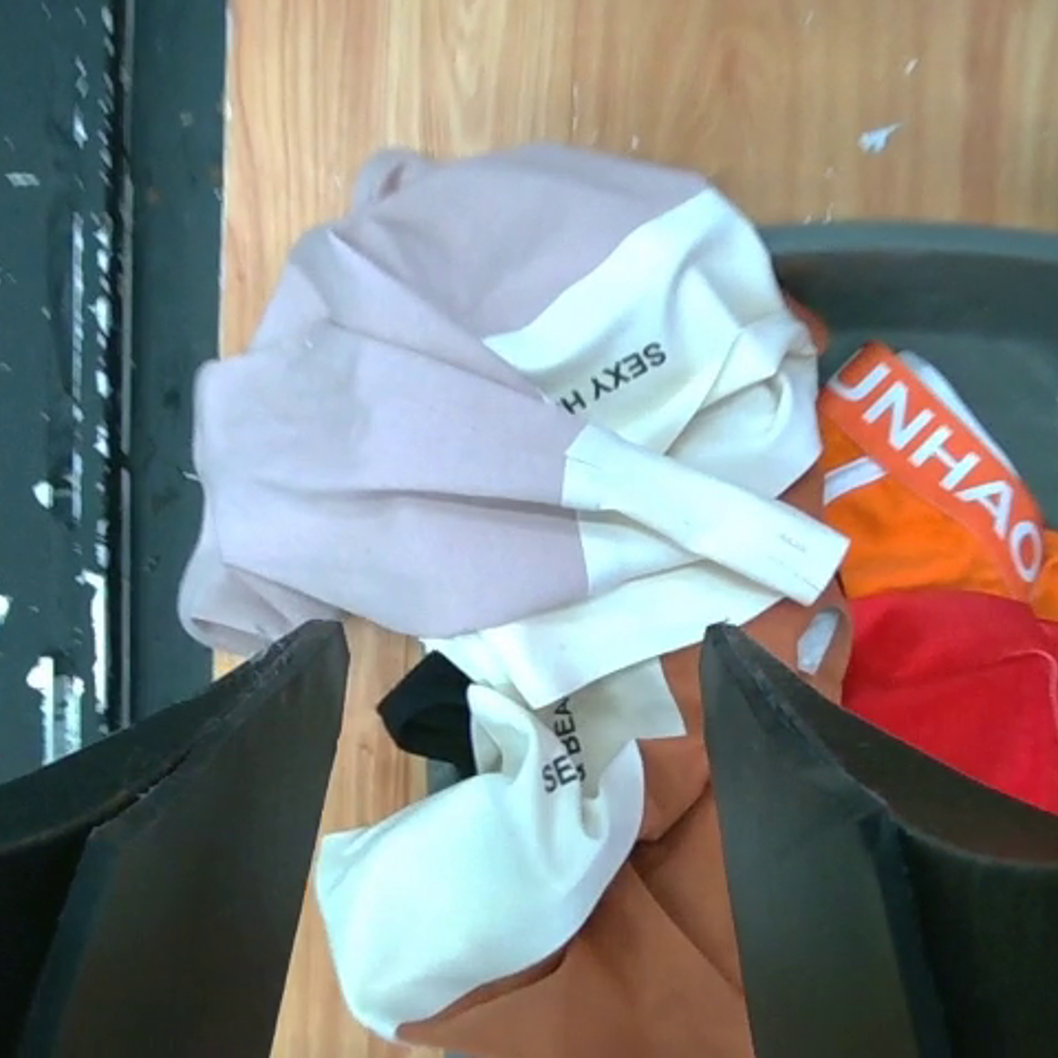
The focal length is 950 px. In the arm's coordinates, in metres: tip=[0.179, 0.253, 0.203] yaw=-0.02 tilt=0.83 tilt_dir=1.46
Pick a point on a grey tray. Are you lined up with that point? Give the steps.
Grey tray: pixel (1052, 320)
Going straight down, the gripper lands at: (499, 580)
Gap right in the picture ≈ 0.187 m
Gap up in the picture ≈ 0.081 m
Picture right, in the arm's axes = (cos(yaw), sin(yaw)) = (cos(-0.02), sin(-0.02)) = (1.000, -0.020)
Picture up, in the arm's axes = (-sin(yaw), cos(yaw)) = (0.020, 1.000)
Move = gap right * picture right + gap up * picture up = 0.187 * (1.000, -0.020) + 0.081 * (0.020, 1.000) = (0.189, 0.077) m
Goal = tip + move = (0.179, 0.253) + (0.189, 0.077) = (0.368, 0.330) m
Distance to move = sqrt(0.189^2 + 0.077^2) = 0.204 m
Lined up (within 0.02 m)? 0.204 >= 0.02, so no
